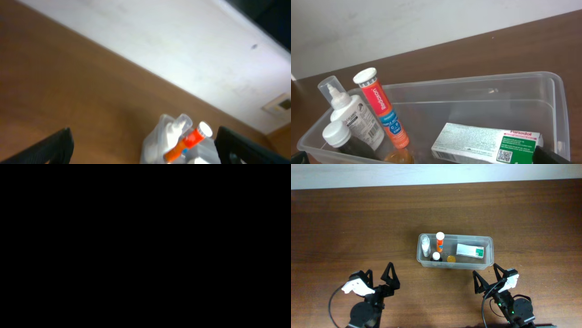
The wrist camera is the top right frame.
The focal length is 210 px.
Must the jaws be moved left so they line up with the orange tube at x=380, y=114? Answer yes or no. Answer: yes
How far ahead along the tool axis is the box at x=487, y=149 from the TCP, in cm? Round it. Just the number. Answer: 12
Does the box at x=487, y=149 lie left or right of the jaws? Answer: right
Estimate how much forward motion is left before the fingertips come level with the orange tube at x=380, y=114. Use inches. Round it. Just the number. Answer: 8
